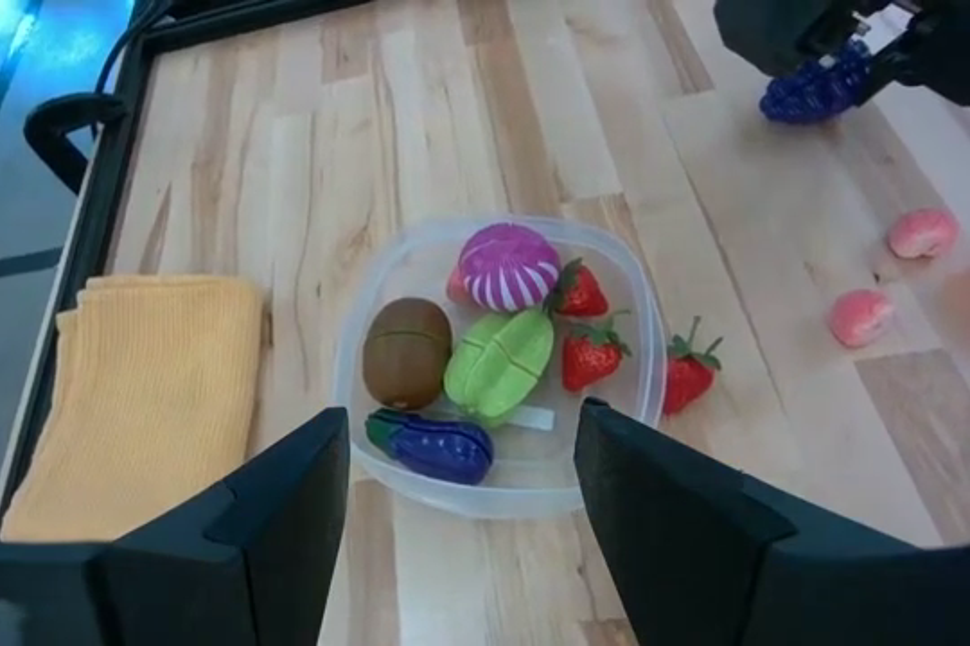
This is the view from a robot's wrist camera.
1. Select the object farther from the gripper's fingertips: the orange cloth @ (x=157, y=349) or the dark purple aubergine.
The orange cloth.
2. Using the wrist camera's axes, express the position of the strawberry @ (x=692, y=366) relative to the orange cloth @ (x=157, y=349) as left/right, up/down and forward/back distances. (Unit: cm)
Right: 31 cm, down: 1 cm, back: 8 cm.
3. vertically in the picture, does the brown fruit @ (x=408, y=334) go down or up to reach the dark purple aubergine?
Down.
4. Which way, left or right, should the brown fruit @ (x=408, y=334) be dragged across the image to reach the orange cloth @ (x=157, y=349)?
Left.
